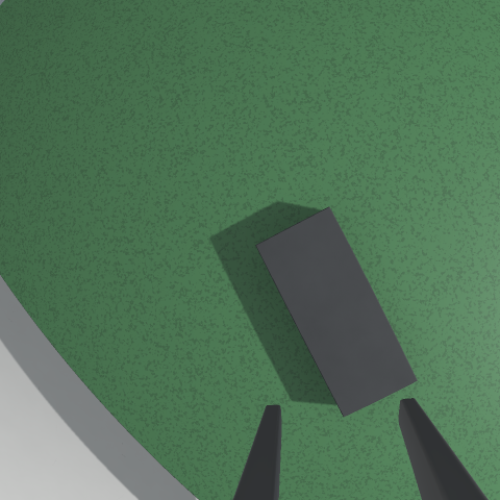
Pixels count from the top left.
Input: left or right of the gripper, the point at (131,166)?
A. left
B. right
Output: A. left
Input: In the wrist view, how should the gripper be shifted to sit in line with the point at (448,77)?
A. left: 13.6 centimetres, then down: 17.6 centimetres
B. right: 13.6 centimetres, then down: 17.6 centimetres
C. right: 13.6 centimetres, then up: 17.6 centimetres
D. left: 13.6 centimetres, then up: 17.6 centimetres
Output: C. right: 13.6 centimetres, then up: 17.6 centimetres
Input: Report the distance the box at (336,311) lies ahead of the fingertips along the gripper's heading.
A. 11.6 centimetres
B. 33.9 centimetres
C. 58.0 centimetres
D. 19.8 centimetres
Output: D. 19.8 centimetres
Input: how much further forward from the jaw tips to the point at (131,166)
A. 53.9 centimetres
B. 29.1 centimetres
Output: B. 29.1 centimetres
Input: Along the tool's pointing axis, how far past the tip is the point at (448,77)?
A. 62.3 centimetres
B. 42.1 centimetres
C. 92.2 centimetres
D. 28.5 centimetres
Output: D. 28.5 centimetres
